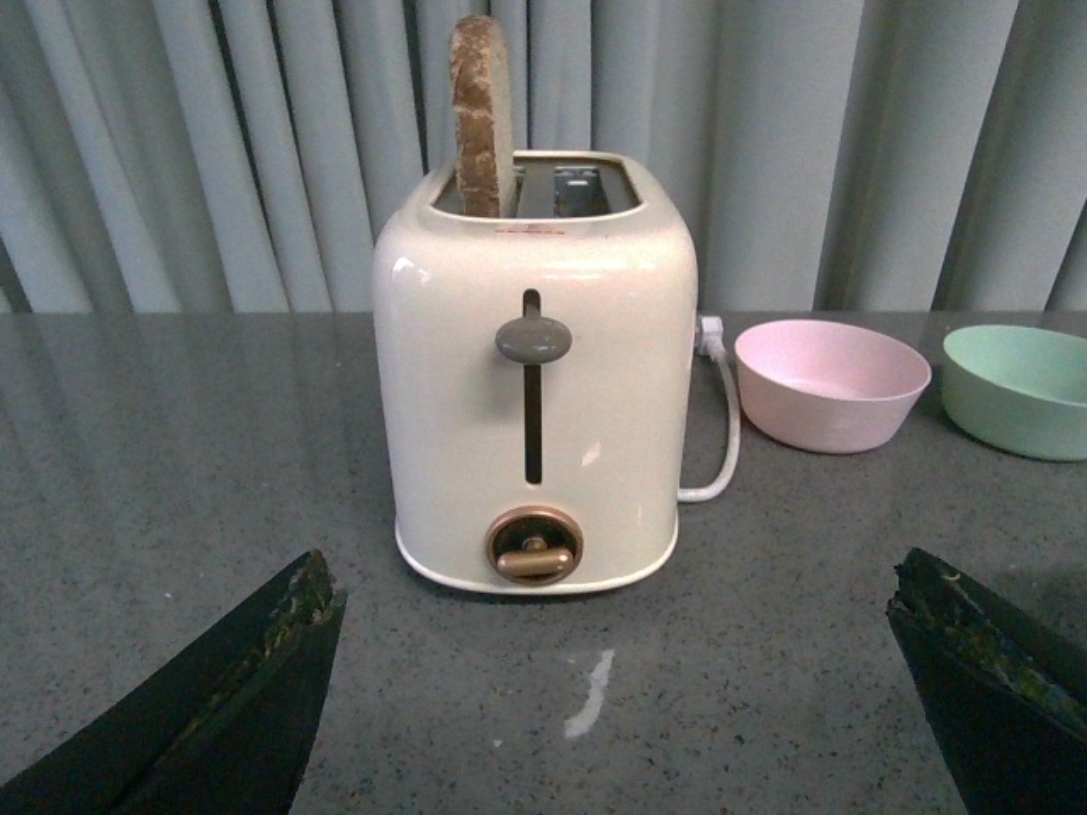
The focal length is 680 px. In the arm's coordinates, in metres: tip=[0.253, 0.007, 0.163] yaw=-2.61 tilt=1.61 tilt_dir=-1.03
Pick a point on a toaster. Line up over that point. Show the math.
Toaster: pixel (537, 376)
Spot straight below the gripper: below the picture
Error right in the picture ≈ -0.011 m
Error up in the picture ≈ 0.132 m
Picture right, in the arm's axes = (cos(yaw), sin(yaw)) = (cos(-2.61), sin(-2.61)) = (-0.862, -0.507)
Picture up, in the arm's axes = (-sin(yaw), cos(yaw)) = (0.507, -0.862)
Move = error right × picture right + error up × picture up = -0.011 × (-0.862, -0.507) + 0.132 × (0.507, -0.862) = (0.076, -0.108) m
Target = tip + move = (0.253, 0.007) + (0.076, -0.108) = (0.329, -0.101) m
Distance to move = √(0.076² + (-0.108)²) = 0.132 m
Already lined up (within 0.02 m)? 0.132 ≥ 0.02, so no
